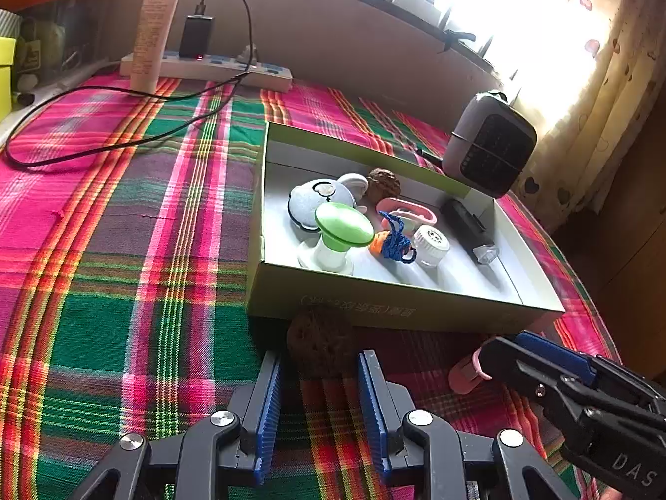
Query: how far away is the shallow green-sided box at pixel 436,292 from the camera in this shot
A rough figure will do. Use a full sentence.
Result: Along the camera's viewing axis, the shallow green-sided box at pixel 436,292 is 0.14 metres out.
Query: Set the gripper width for the brown ball at pixel 320,344: how wide is it? A rough figure will do. Use a full sentence.
Result: The true width of the brown ball at pixel 320,344 is 0.03 metres.
Query: Compute the depth of the brown ball at pixel 320,344 in camera coordinates. A rough figure will do. Use a full sentence.
Result: Looking through the camera, the brown ball at pixel 320,344 is about 0.12 metres away.
